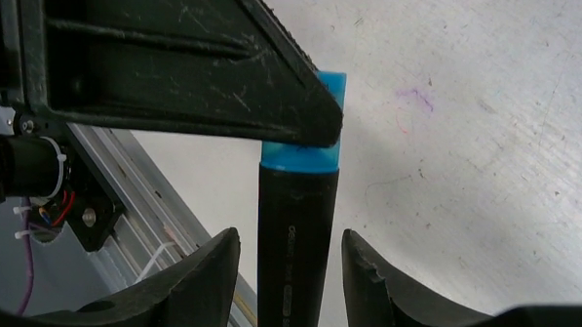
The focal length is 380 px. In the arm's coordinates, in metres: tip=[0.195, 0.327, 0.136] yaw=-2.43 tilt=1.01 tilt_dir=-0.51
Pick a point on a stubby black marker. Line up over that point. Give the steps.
Stubby black marker: pixel (297, 176)
Going straight down, the gripper lands at: (289, 239)
Error right in the image ≈ 0.013 m
Error up in the image ≈ 0.023 m
Image right, in the arm's axes = (cos(yaw), sin(yaw)) = (cos(-2.43), sin(-2.43)) = (-0.757, -0.653)
Image up, in the arm's axes = (-sin(yaw), cos(yaw)) = (0.653, -0.757)
Move = error right · image right + error up · image up = 0.013 · (-0.757, -0.653) + 0.023 · (0.653, -0.757) = (0.005, -0.026) m
Target = tip + move = (0.195, 0.327) + (0.005, -0.026) = (0.200, 0.301) m
Distance to move = √(0.005² + (-0.026)²) = 0.026 m
Lined up to begin with (within 0.02 m)? 0.026 ≥ 0.02, so no
